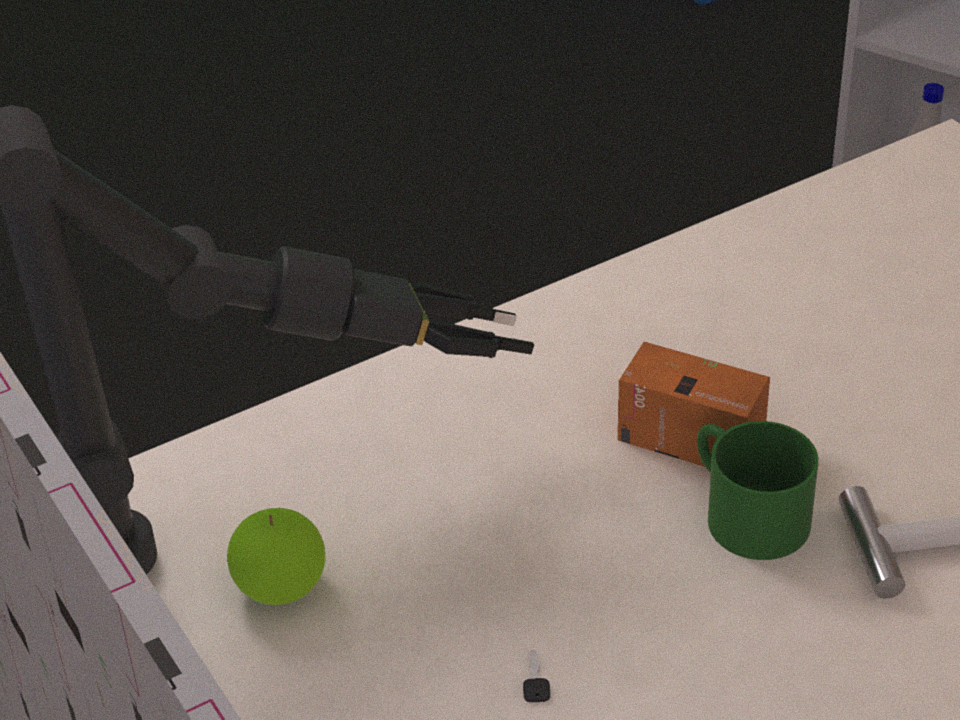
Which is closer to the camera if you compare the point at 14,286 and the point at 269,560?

point at 269,560

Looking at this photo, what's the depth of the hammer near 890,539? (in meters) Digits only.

1.66

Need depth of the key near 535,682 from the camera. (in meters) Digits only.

1.57

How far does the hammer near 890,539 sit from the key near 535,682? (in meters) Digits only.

0.34

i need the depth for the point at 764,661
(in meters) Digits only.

1.59

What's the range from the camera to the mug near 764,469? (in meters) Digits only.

1.72

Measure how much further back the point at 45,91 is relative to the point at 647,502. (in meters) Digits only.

2.24

